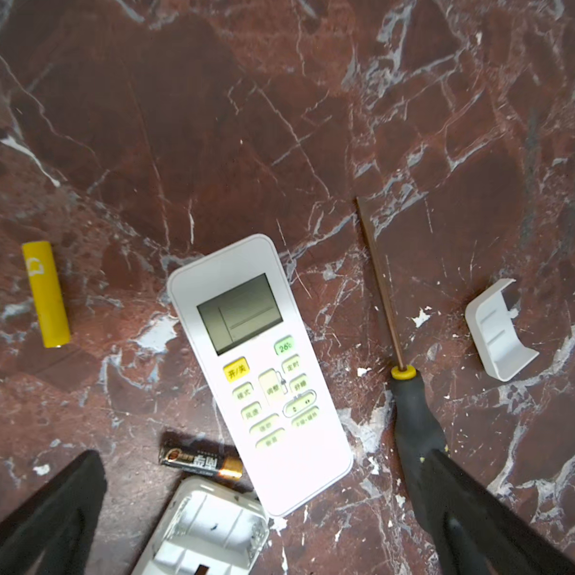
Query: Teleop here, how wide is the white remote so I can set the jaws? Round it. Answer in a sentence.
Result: The estimated width of the white remote is 5 cm.
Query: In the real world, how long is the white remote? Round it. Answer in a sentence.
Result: The estimated length of the white remote is 13 cm.
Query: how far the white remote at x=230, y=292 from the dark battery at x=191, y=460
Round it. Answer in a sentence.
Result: The direct distance between the white remote at x=230, y=292 and the dark battery at x=191, y=460 works out to 8 cm.
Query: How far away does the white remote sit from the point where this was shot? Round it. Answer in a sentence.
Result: The range from the camera to the white remote is 15 cm.
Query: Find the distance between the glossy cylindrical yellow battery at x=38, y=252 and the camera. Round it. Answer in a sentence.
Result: In this image, the depth of the glossy cylindrical yellow battery at x=38, y=252 is roughly 14 cm.
